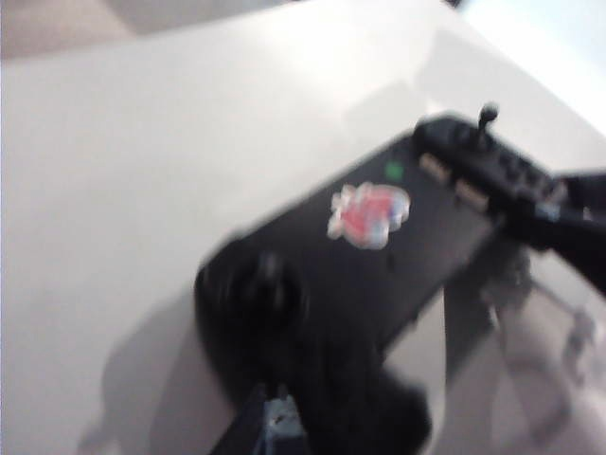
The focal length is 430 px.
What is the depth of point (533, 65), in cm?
122.2
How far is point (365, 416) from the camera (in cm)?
15.4
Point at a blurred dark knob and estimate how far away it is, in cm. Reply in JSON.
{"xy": [270, 282], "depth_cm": 16.4}
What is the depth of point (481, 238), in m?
0.23
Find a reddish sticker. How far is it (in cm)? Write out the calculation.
Position in the image: (369, 213)
Edges: (331, 210), (404, 221)
Apparent span = √((404 - 331)² + (221 - 210)²) = 74 px
Real span ≈ 4.0 cm
Depth = focal length · real span / apparent span = 430 · 4.0 / 74 = 23.2 cm
